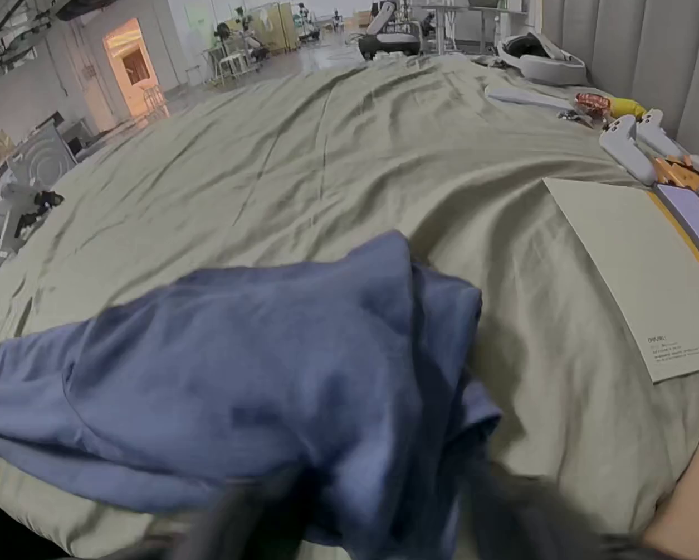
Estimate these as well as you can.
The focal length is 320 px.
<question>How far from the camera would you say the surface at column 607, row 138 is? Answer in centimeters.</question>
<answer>roughly 30.4 cm</answer>
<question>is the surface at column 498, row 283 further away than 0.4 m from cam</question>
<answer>no</answer>
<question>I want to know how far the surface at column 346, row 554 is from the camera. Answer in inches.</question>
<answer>roughly 4.0 in</answer>
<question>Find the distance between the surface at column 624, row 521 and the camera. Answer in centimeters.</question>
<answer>roughly 7.7 cm</answer>
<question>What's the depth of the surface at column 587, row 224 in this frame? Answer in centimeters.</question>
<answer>roughly 21.3 cm</answer>
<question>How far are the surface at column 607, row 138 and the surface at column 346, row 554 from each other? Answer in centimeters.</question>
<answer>roughly 50.8 cm</answer>
